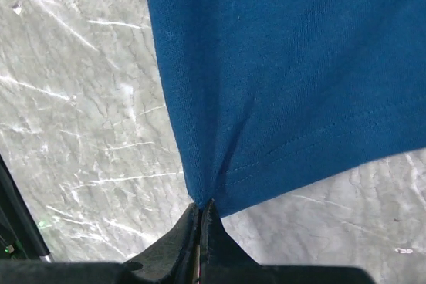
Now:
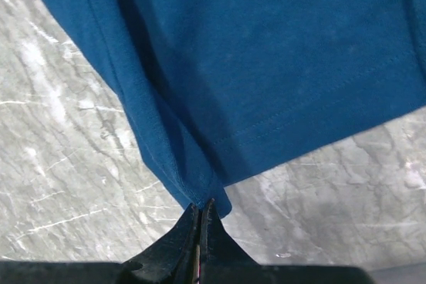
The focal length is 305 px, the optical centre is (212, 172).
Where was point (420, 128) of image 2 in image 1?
out of view
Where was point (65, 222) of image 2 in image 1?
[142, 178]
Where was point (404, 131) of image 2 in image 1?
out of view
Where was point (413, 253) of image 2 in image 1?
out of view
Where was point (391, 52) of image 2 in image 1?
out of view
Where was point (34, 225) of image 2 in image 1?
[100, 177]
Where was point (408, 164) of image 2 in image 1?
out of view
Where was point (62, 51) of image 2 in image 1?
out of view
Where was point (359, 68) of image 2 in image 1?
out of view
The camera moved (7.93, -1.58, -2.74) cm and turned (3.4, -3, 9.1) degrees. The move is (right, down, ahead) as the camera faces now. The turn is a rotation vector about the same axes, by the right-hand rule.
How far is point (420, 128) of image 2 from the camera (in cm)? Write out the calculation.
In image 1: out of view, so can't triangulate
Depth ≈ 13.7 cm
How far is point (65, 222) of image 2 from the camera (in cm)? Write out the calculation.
In image 1: (142, 178)
Lens distortion: small
Without the rotation = (142, 178) rotated by (-3.4, 3, -9.1) degrees = (162, 206)
Disparity in x = 162 - 65 = 97 px
Pixels from centre = 162 - 212 = -50 px
Depth = (focal length · move right - pixels from centre · move ahead) / disparity = (305 · 7.93 - (-50) · (-2.74)) / 97 = (2418.65 - 137) / 97 = 2281.65 / 97 = 23.5 cm
